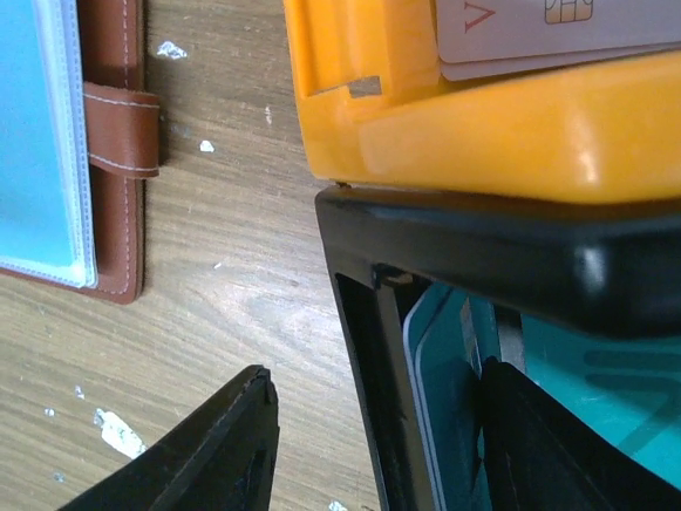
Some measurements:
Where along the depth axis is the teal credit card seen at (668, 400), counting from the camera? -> 9.5 cm or so.
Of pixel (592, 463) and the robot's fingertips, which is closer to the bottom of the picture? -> Pixel (592, 463) is closer to the bottom edge than the robot's fingertips.
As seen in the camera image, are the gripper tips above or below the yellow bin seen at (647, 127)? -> The gripper tips appear below the yellow bin seen at (647, 127) in the camera image.
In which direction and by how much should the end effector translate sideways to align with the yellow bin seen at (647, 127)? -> 2.0 cm to the right, approximately.
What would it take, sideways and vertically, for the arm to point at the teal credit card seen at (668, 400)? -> That's 6.1 cm to the right and 0.2 cm down.
